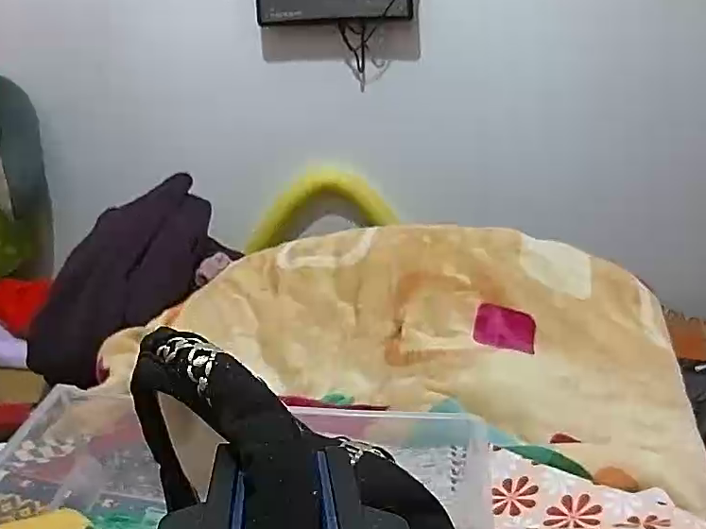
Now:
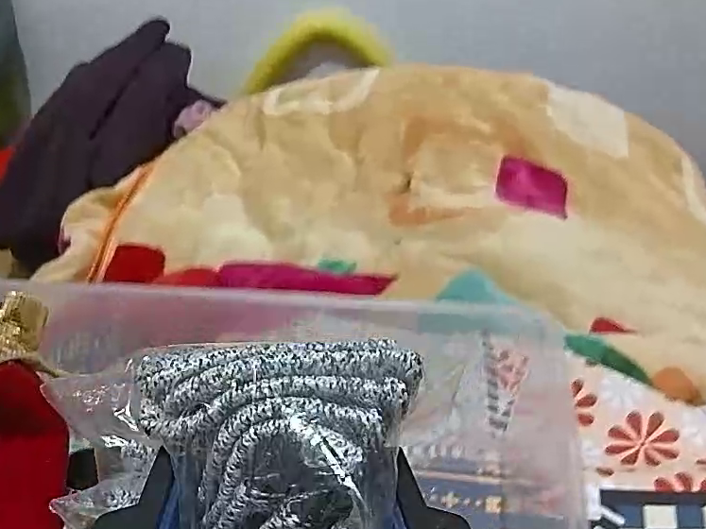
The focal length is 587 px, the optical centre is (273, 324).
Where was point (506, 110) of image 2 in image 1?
[484, 262]
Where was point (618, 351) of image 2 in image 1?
[565, 456]
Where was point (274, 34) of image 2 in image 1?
[286, 186]
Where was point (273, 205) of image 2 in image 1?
[286, 349]
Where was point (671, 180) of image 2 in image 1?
[630, 312]
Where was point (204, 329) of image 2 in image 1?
hidden
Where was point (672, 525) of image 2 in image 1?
out of view
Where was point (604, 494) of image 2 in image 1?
out of view
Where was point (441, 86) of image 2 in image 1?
[429, 243]
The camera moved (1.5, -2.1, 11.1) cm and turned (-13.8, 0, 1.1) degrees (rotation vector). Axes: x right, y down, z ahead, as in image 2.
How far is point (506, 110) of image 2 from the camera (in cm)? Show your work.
Same point in image 1: (484, 262)
Lens distortion: too large to triangulate
Depth: about 62.2 cm
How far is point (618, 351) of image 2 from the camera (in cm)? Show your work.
Same point in image 1: (565, 456)
Lens distortion: too large to triangulate
Depth: about 35.2 cm
